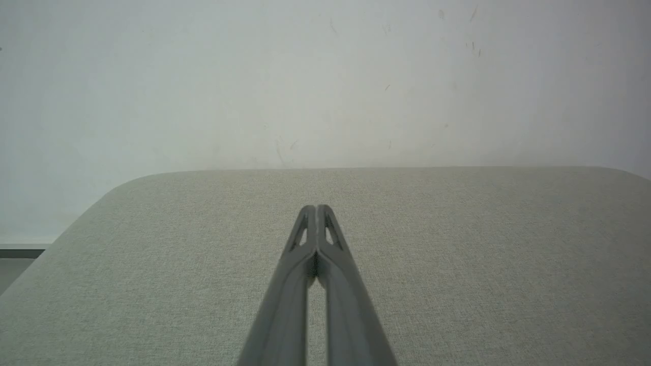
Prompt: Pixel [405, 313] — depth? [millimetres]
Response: 215mm

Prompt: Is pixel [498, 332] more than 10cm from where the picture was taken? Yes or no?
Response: yes

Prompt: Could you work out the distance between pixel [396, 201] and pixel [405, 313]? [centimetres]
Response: 16.4cm

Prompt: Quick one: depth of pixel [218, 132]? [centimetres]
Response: 56.5cm

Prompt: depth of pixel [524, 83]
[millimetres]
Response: 527mm

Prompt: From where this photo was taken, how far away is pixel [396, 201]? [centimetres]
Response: 35.3cm

